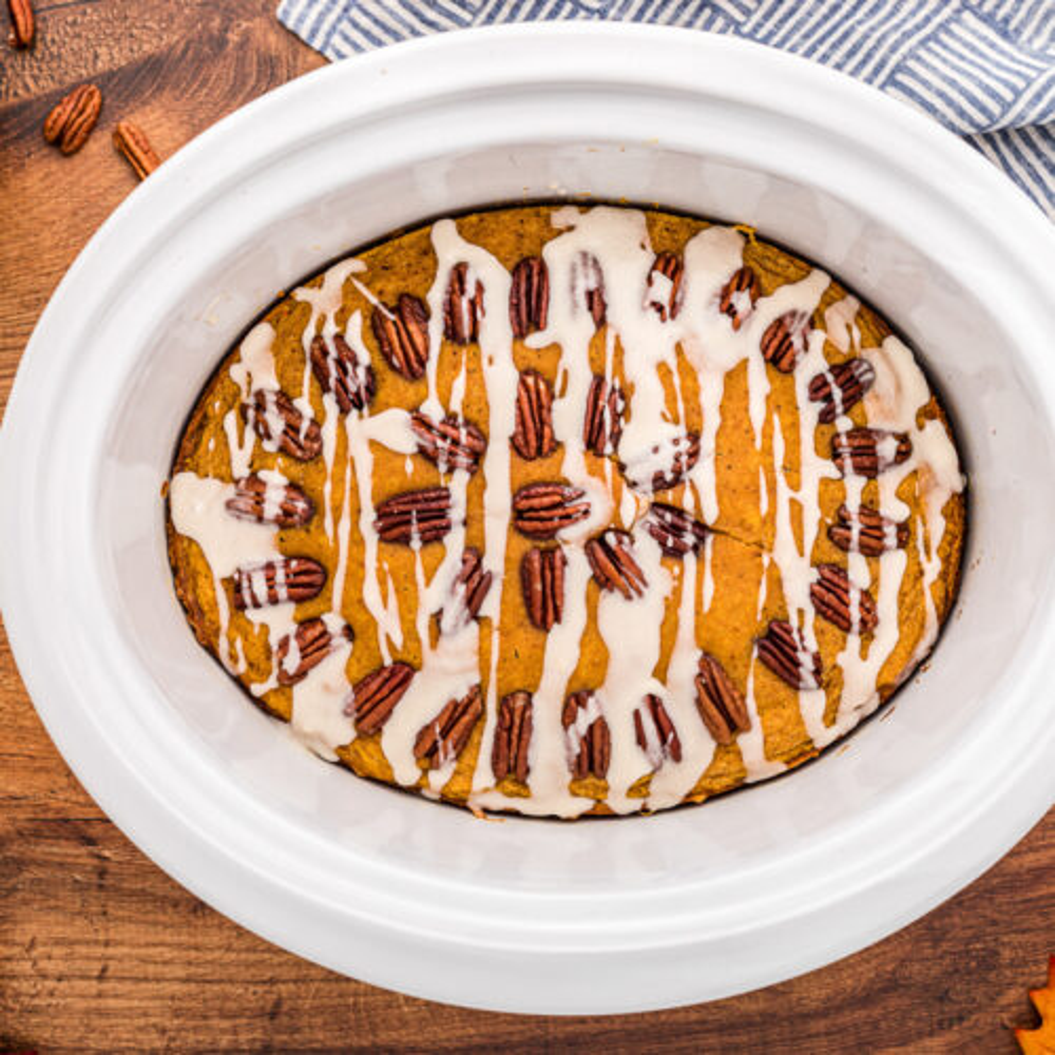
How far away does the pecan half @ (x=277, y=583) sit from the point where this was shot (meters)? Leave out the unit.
0.519
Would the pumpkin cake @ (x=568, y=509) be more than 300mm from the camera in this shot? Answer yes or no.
yes
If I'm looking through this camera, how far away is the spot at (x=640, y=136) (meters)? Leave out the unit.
0.471
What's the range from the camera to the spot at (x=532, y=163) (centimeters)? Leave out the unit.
49.1
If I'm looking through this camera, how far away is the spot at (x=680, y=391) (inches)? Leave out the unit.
20.2
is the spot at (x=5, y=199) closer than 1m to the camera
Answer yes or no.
yes
